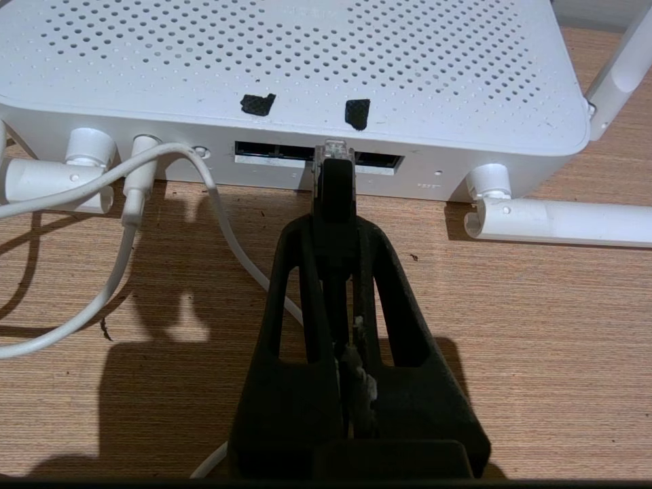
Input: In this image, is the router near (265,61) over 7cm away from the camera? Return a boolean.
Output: true
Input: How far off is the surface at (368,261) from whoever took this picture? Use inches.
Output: 4in.
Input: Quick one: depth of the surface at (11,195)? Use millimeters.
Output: Around 119mm.
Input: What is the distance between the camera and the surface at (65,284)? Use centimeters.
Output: It's roughly 13cm from the lens.
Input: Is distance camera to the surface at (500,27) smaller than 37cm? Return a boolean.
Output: true
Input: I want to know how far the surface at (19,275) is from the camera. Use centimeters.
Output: I'd say 13cm.
